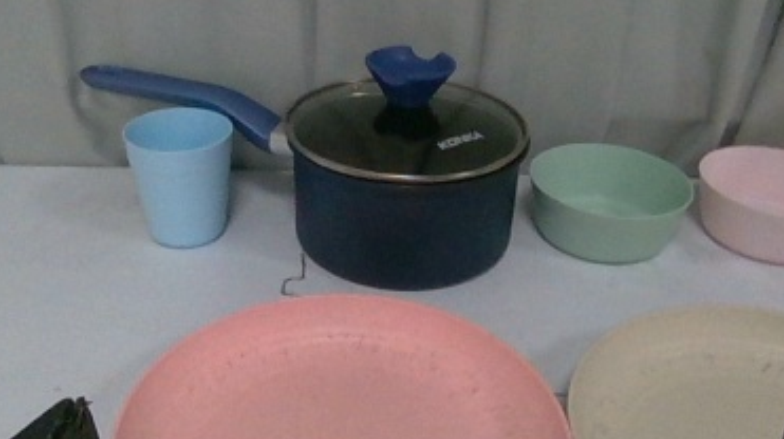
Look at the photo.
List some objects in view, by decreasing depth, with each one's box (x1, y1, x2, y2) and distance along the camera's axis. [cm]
green bowl: [530, 144, 693, 264]; 66.8 cm
dark blue saucepan: [80, 46, 528, 289]; 61.1 cm
light blue cup: [123, 108, 232, 249]; 56.3 cm

